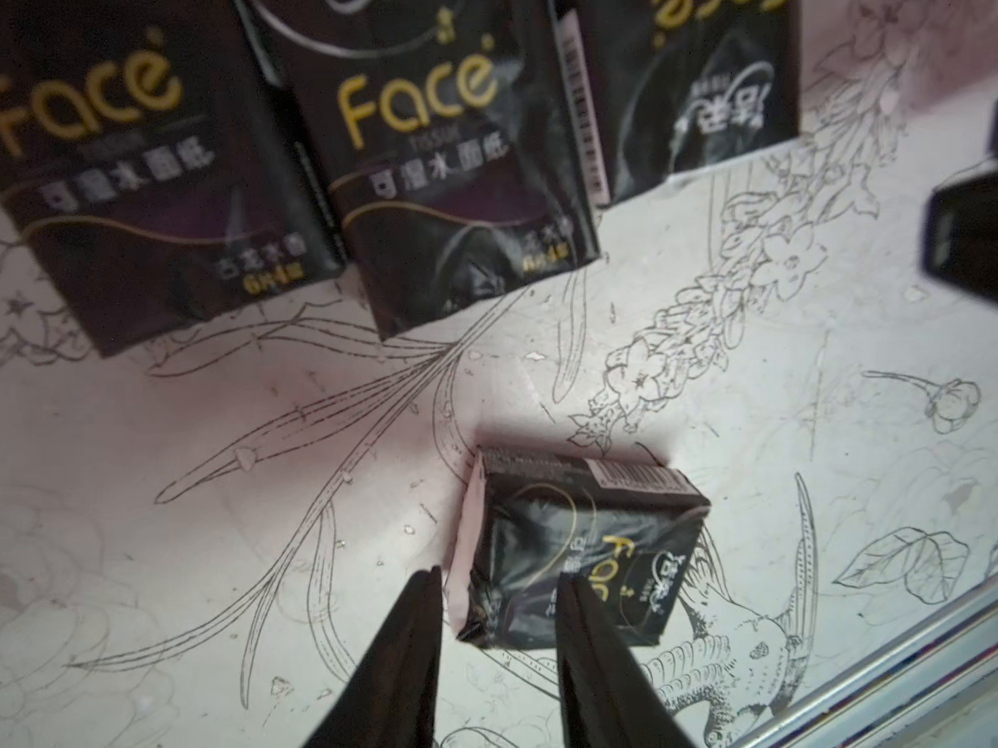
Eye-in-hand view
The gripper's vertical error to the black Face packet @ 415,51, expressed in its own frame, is 10 cm up.
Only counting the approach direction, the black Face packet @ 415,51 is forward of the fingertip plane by 2 cm.
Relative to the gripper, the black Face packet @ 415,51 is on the left.
